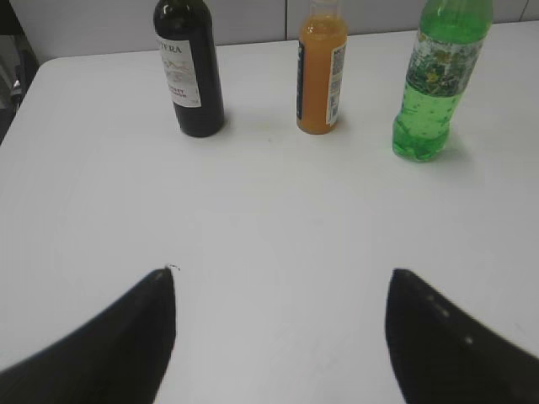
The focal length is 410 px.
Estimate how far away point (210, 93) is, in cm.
47.7
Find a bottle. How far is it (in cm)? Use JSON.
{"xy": [456, 25], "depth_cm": 34.3}
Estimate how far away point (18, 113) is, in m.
0.543
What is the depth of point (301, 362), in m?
0.326
